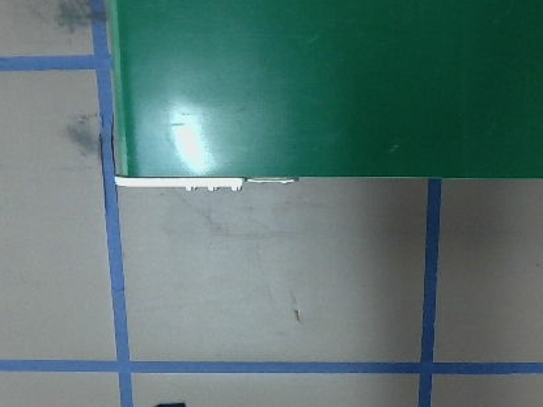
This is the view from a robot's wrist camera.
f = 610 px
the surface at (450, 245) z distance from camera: 18 inches.
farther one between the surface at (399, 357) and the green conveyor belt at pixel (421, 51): The surface at (399, 357).
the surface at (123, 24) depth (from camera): 14 inches.
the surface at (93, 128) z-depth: 18 inches.
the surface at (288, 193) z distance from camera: 18 inches.
